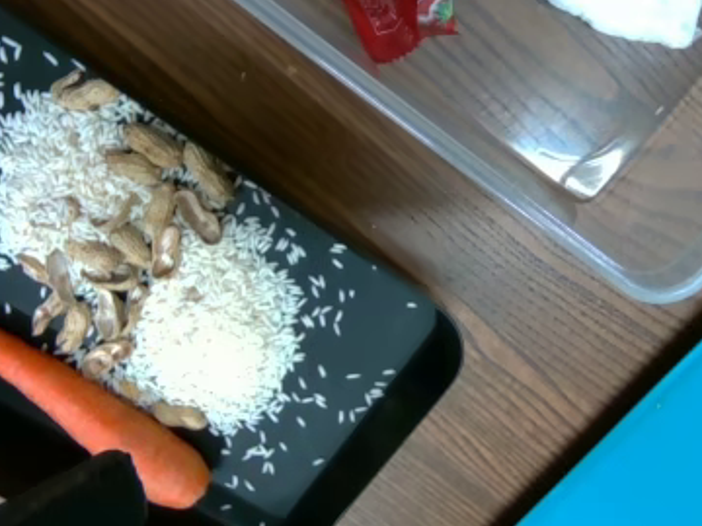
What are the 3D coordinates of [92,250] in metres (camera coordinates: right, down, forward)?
(-0.112, -0.006, 0.298)

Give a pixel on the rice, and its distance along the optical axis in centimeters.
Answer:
[219,332], 31.0 centimeters

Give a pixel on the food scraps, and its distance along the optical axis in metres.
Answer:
[131,221], 0.297 metres

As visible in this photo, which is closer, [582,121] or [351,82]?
[351,82]

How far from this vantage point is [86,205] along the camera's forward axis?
0.968 feet

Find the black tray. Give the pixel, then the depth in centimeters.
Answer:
(385,369), 31.2 centimeters

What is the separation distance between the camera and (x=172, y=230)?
11.63 inches

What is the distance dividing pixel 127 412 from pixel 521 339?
0.192 metres

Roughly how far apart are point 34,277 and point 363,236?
151 millimetres

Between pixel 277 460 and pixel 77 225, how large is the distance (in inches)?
5.83

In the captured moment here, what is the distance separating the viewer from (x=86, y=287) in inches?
12.12

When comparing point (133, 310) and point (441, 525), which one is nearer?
point (133, 310)

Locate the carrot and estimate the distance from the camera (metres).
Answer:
(75, 412), 0.313 metres

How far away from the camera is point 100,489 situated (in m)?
0.090

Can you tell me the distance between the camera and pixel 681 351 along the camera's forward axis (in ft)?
0.978

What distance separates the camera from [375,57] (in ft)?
0.785

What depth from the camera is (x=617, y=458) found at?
12.37 inches

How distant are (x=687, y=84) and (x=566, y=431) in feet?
0.590

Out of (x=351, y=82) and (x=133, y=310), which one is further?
(x=133, y=310)

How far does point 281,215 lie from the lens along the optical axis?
29.5 cm

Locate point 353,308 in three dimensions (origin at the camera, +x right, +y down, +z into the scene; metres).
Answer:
(0.002, 0.022, 0.305)
